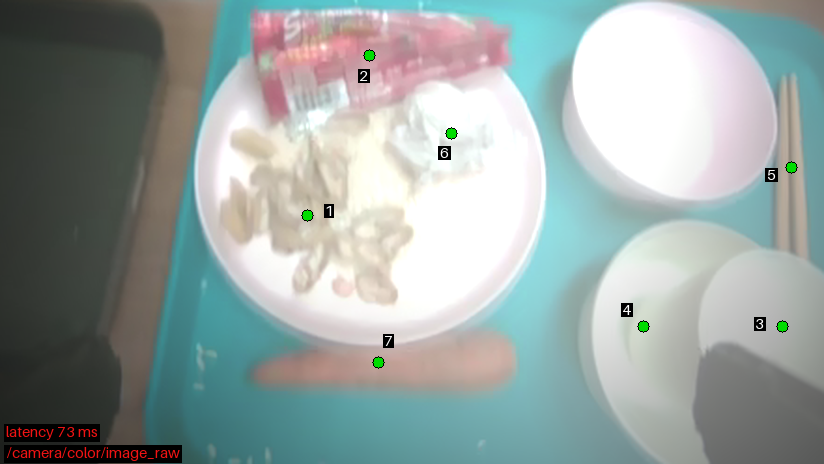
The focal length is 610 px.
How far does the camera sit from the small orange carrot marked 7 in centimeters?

About 29.1 centimetres.

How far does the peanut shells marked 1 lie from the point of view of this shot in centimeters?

30.6 centimetres or so.

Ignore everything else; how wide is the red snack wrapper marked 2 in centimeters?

Probably around 5.2 centimetres.

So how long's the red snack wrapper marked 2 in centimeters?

Somewhere around 13.5 centimetres.

